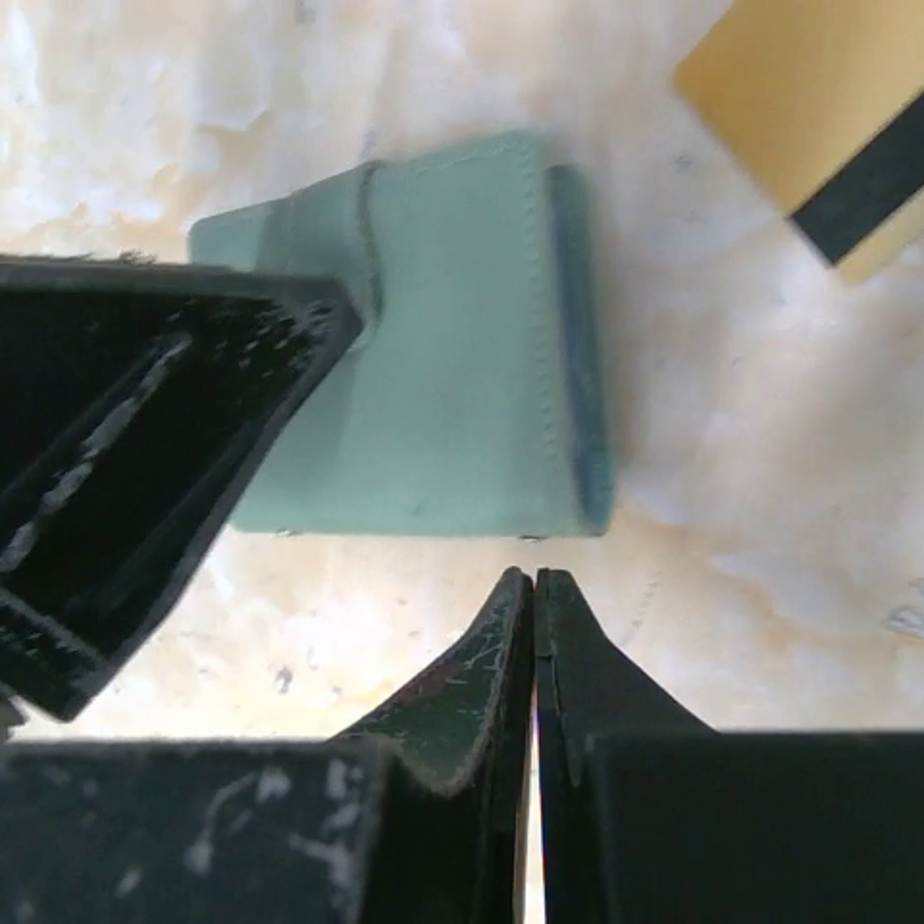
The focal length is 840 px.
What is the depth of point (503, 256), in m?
0.161
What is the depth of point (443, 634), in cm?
21.0
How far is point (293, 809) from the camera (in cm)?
3.2
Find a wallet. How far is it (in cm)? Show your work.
Pixel: (445, 437)
Endpoints: (383, 162), (418, 534)
Size in the image = sqrt((418 - 383)^2 + (534 - 162)^2) = 374 px
True size: about 7.7 cm
Distance from the camera = focal length * true size / size in the image = 840 * 7.7 / 374 = 17.3 cm
